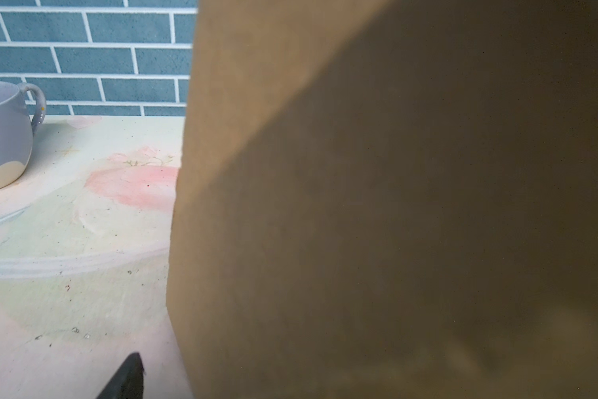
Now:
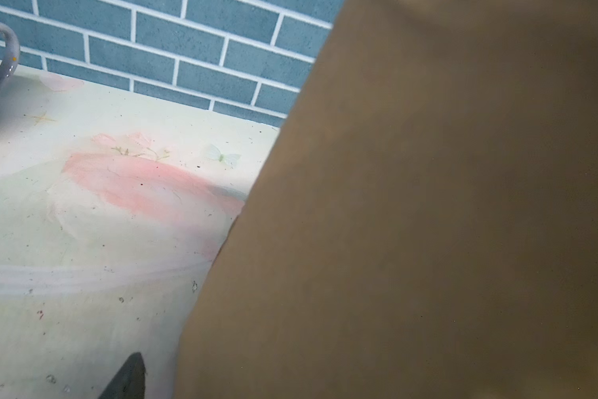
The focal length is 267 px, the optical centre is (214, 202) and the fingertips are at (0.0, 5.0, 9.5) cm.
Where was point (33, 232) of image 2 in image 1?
[62, 233]
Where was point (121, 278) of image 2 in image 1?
[129, 257]
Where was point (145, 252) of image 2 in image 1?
[149, 236]
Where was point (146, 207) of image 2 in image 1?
[151, 202]
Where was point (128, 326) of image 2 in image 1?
[134, 290]
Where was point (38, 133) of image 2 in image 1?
[66, 162]
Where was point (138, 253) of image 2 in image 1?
[144, 237]
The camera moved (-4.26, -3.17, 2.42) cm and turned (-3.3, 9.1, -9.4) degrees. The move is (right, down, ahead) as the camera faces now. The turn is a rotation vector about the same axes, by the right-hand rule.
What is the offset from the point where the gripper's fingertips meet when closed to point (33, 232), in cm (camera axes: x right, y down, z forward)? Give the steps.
Same point in image 1: (62, 233)
Lens distortion: small
Corrected for the turn = (62, 233) rotated by (3.3, -9.1, 9.4) degrees = (-2, 188)
Parallax in y = 188 - 232 = -44 px
Pixels from centre = 188 - 202 = -14 px
Depth = (focal length * move down - pixels from centre * move ahead) / parallax = (267 * (-3.17) - (-14) * 2.42) / (-44) = (-846.39 - (-33.88)) / (-44) = -812.51 / (-44) = 18.5 cm
Right of the camera: about -12.6 cm
Down from the camera: about 1.9 cm
Offset = (right, down, depth) - fingertips = (-12.6, 1.9, 18.5) - (0.0, 5.0, 9.5) = (-12.6, -3.1, 9.0) cm
Between the fingers? no
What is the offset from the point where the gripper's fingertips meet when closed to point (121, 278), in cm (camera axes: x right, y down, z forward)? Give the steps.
Same point in image 1: (129, 257)
Lens distortion: small
Corrected for the turn = (129, 257) rotated by (3.3, -9.1, 9.4) degrees = (73, 225)
Parallax in y = 225 - 278 = -53 px
Pixels from centre = 225 - 202 = 23 px
Depth = (focal length * move down - pixels from centre * move ahead) / parallax = (267 * (-3.17) - 23 * 2.42) / (-53) = (-846.39 - 55.66) / (-53) = -902.05 / (-53) = 17.0 cm
Right of the camera: about -5.9 cm
Down from the camera: about 4.5 cm
Offset = (right, down, depth) - fingertips = (-5.9, 4.5, 17.0) - (0.0, 5.0, 9.5) = (-5.9, -0.5, 7.5) cm
Between the fingers? no
